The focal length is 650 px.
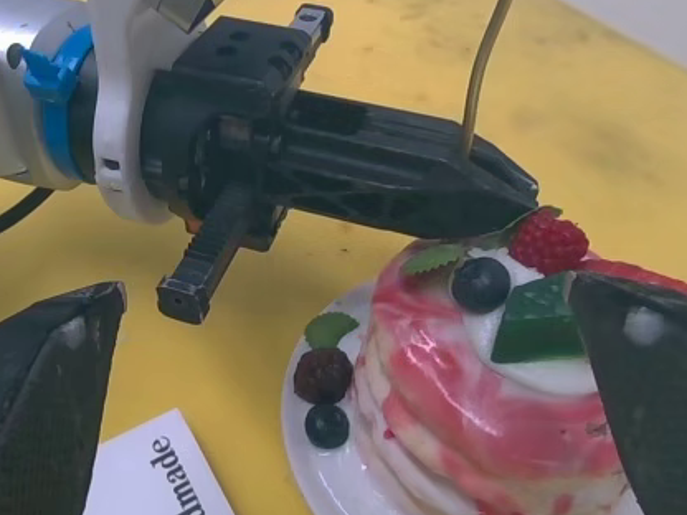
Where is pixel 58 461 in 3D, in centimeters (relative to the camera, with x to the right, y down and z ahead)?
(-3.3, 2.4, 7.4)

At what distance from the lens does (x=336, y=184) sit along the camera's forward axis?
175 mm

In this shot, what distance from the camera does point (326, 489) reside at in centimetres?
19.5

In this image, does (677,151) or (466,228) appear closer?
(466,228)

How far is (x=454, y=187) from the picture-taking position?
0.17 meters

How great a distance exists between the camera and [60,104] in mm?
179

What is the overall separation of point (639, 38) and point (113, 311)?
0.43m

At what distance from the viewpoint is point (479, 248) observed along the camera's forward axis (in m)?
0.17

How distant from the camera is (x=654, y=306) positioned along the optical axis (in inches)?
3.33

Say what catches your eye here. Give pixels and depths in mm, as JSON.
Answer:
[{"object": "cake", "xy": [519, 396], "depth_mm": 154}]

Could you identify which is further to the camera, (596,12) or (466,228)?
(596,12)

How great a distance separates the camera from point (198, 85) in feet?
0.56

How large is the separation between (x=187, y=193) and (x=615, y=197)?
0.21 metres

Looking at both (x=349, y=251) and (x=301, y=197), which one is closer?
(x=301, y=197)

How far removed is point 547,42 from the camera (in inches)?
15.38

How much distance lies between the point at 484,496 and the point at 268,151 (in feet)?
0.34

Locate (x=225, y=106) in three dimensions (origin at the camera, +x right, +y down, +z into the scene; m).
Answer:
(-0.032, -0.041, 0.170)

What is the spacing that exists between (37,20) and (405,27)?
25.5 centimetres
